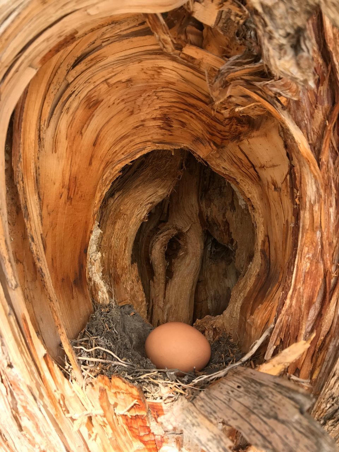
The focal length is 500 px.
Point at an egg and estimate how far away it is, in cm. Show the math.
Location: (177, 347)
Opposite edges: (146, 341), (210, 354)
Span in pixels = √((210 − 146)² + (354 − 341)²) = 65 px
Actual span ≈ 5.2 cm
Distance = focal length × actual span / span in pixels = 500 × 5.2 / 65 = 40.0 cm
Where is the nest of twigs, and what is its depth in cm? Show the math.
Location: (130, 356)
Opposite edges: (72, 340), (238, 362)
Span in pixels = √((238 − 72)² + (362 − 340)²) = 167 px
Actual span ≈ 13.1 cm
Distance = focal length × actual span / span in pixels = 500 × 13.1 / 167 = 39.2 cm
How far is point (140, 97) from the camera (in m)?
0.392
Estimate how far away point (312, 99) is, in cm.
32.8
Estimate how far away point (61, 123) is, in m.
0.358
